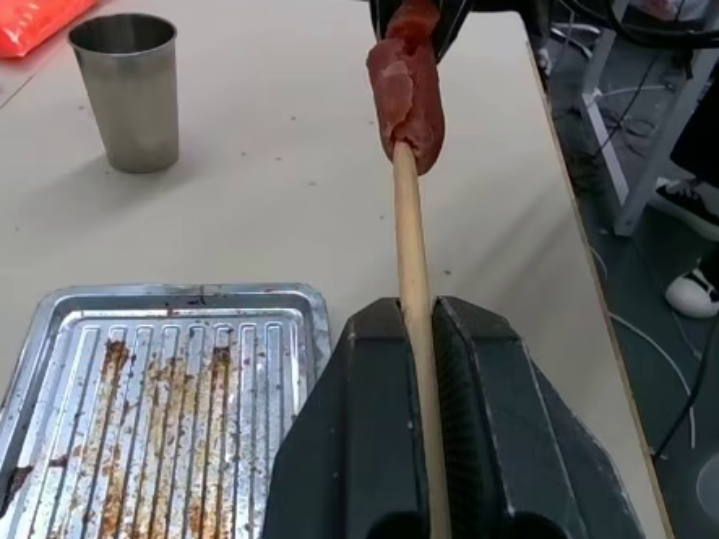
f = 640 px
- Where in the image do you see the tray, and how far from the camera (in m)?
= <129, 424>, 0.265 m
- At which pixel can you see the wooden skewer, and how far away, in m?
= <409, 229>, 0.111 m
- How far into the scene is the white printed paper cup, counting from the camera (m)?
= not in frame
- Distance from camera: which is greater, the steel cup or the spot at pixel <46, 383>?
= steel cup
